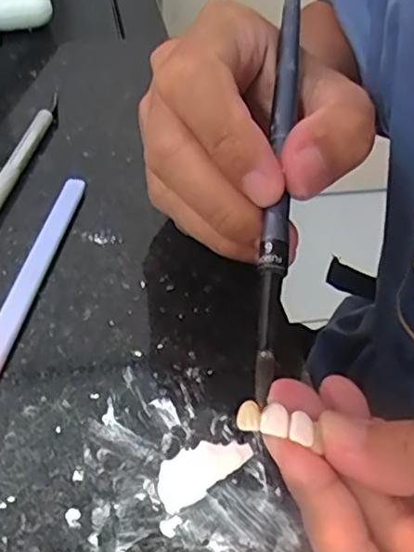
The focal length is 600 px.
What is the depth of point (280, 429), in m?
0.158
